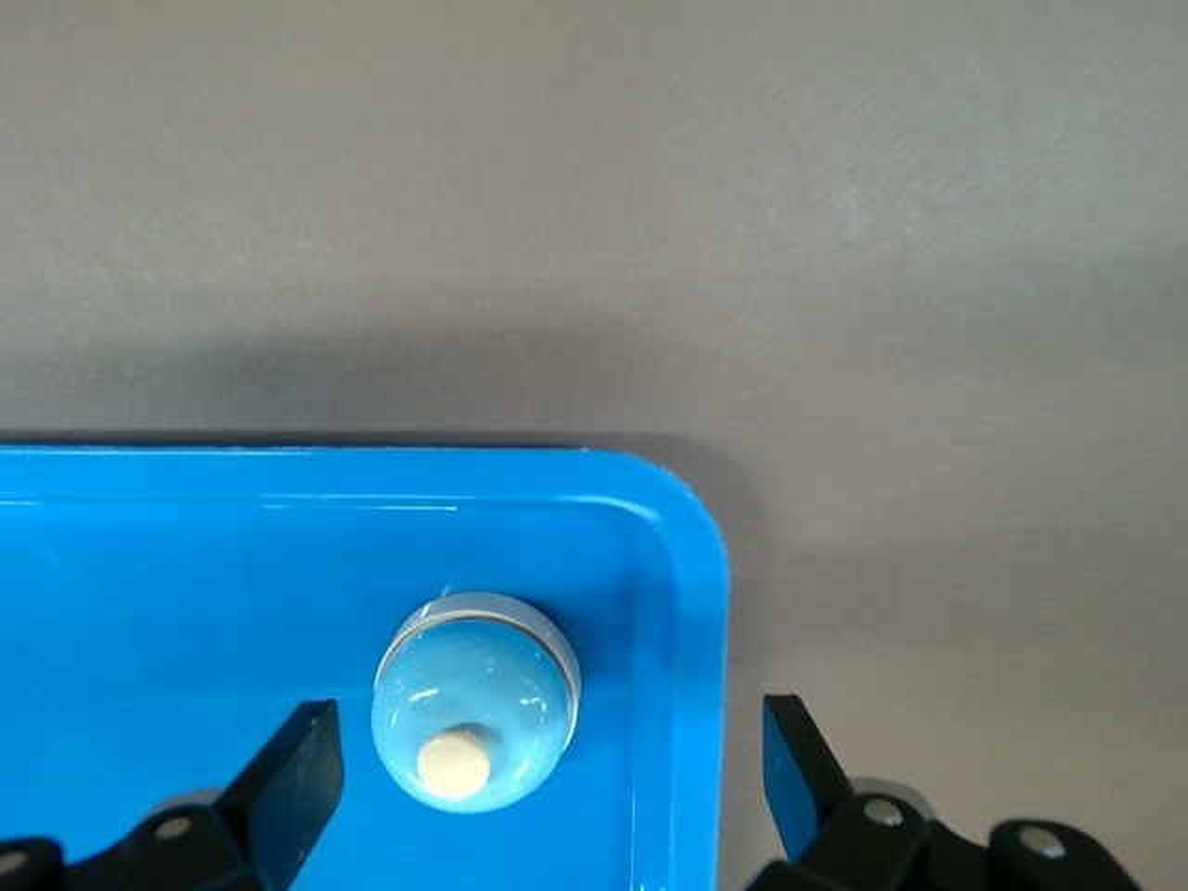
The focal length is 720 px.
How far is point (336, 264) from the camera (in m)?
0.210
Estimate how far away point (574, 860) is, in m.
0.247
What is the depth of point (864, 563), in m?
0.223
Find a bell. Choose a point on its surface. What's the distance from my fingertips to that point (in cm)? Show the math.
Where the fingertips would meet: pixel (551, 709), depth ≈ 16.4 cm
Bell: pixel (477, 702), depth ≈ 19.8 cm
Ahead = object depth - fingertip depth = 19.8 - 16.4 = 3.4 cm
Right of the fingertips ≈ -2.2 cm
Down from the fingertips ≈ 1.1 cm
Distance = √(ahead² + right² + down²) = √(3.4² + (-2.2)² + 1.1²) = 4.2 cm
